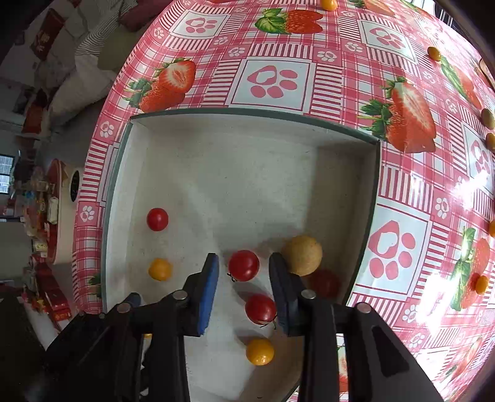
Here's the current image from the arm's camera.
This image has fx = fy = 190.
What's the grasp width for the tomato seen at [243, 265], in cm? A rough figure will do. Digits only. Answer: 2
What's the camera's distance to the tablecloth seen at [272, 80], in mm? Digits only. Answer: 146
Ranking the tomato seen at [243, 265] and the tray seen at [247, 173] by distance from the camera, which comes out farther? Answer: tray
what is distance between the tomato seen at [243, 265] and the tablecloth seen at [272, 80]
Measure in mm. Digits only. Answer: 161
